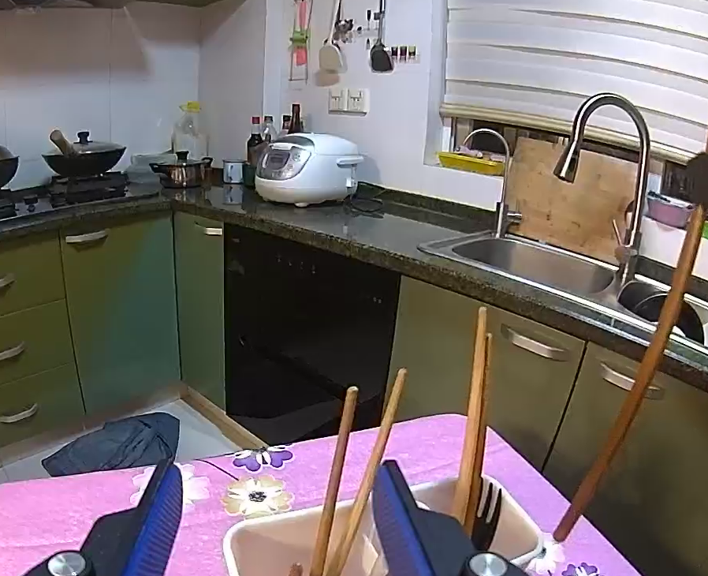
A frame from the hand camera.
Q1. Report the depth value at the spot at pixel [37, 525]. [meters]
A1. approx. 0.325 meters

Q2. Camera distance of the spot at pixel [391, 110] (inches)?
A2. approx. 62.9 inches

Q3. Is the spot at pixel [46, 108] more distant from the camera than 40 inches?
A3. yep

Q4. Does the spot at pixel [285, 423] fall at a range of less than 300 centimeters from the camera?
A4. yep

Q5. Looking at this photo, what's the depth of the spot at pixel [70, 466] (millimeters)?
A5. approx. 1297 millimeters

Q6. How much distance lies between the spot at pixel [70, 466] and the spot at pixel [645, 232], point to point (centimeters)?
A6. approx. 186.8 centimeters

